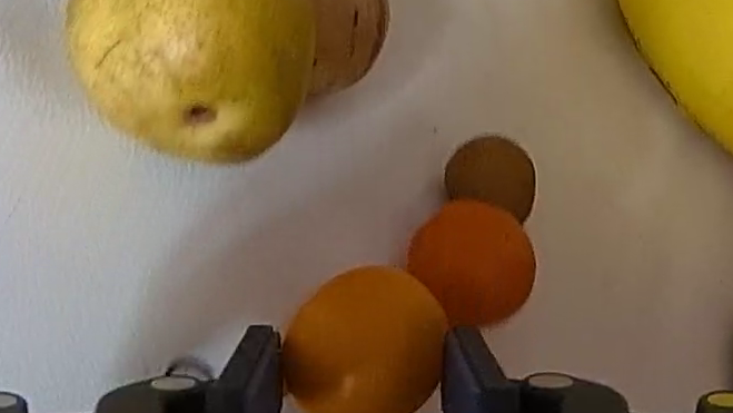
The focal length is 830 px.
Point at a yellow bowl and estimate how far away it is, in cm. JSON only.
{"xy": [720, 18], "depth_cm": 34.5}
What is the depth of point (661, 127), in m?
0.37
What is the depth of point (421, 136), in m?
0.26
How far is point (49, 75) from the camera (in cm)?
17.9
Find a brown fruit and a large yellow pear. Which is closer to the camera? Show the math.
Brown fruit: at (492, 168), depth ≈ 23.2 cm
Large yellow pear: at (188, 8), depth ≈ 15.4 cm
Depths: 15.4 < 23.2
Closer: large yellow pear
